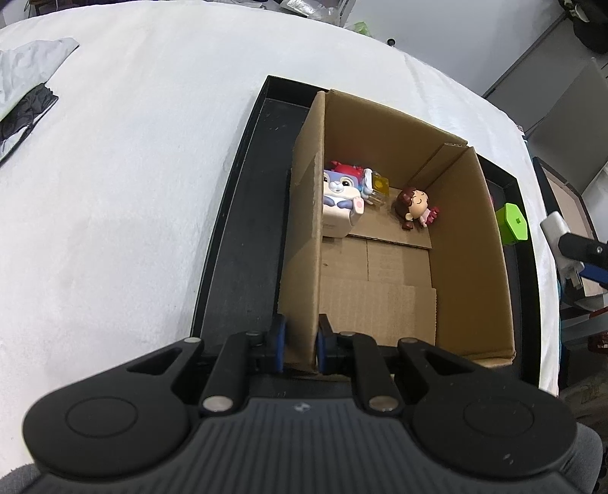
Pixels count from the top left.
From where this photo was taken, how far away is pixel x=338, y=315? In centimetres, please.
23
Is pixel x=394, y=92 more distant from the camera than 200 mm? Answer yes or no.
yes
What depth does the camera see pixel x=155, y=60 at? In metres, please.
0.30
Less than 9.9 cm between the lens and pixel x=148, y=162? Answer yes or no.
no
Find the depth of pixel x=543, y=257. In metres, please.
0.37
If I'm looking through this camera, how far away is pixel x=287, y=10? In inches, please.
45
